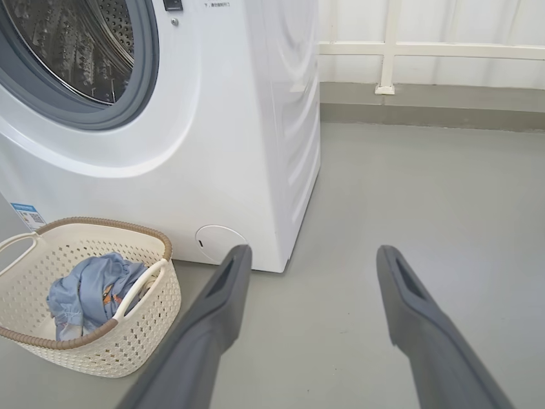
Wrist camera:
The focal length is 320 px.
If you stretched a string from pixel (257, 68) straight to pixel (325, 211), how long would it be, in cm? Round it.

~44 cm.

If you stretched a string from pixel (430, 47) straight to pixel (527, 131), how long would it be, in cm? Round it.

~42 cm.

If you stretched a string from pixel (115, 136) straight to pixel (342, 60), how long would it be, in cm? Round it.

~96 cm.

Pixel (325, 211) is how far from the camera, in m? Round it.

~0.75 m.

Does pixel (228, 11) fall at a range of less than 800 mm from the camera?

Yes.

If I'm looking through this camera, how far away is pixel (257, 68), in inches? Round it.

~15 in.

